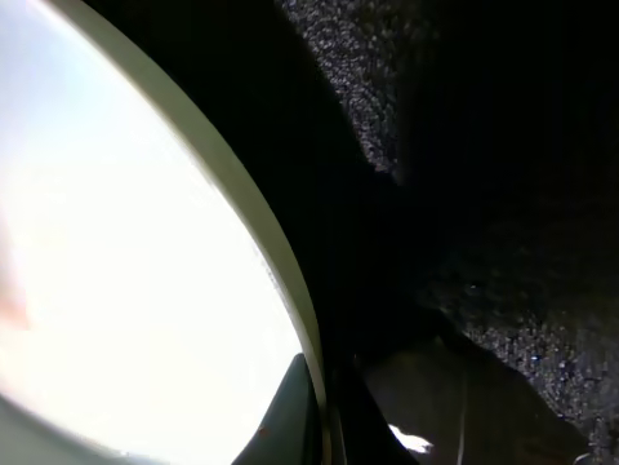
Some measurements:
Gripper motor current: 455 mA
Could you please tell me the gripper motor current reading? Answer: It is 455 mA.
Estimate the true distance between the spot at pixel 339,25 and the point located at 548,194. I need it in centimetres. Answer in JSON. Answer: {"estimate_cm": 4.1}
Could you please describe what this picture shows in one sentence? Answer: A close-up shows a bright white, rounded object with a pale rim on the left, dark gripper fingertips at the bottom, and a dark, partly speckled surface on the right.
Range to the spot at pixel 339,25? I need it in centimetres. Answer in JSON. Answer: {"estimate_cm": 6.2}
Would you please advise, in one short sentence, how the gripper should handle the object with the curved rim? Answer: Please grip the rim gently and keep the object level while lifting it.
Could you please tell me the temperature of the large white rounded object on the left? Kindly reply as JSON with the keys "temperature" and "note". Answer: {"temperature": null, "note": "The temperature can't be told from a photo."}
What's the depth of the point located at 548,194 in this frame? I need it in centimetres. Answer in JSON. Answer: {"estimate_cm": 6.5}
